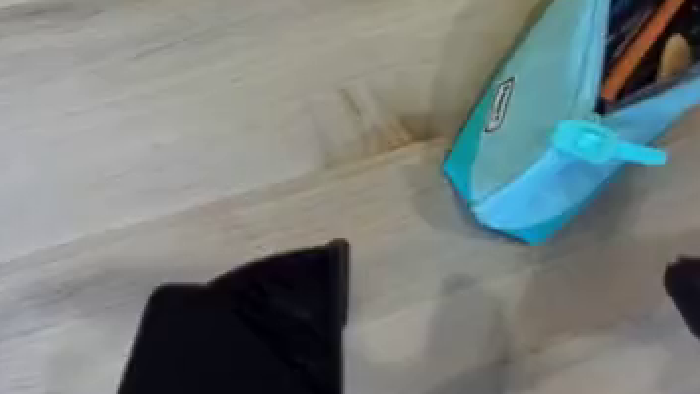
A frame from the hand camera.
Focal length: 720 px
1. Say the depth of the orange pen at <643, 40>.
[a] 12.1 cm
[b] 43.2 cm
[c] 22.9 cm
[b] 43.2 cm
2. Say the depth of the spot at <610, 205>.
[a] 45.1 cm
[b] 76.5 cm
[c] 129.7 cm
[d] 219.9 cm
[a] 45.1 cm
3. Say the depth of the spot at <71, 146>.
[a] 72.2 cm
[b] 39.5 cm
[b] 39.5 cm
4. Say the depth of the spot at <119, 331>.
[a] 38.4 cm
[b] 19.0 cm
[a] 38.4 cm
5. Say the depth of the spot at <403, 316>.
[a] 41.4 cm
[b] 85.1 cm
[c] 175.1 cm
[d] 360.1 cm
[a] 41.4 cm
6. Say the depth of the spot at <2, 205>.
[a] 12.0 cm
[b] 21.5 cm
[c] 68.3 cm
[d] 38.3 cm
[d] 38.3 cm
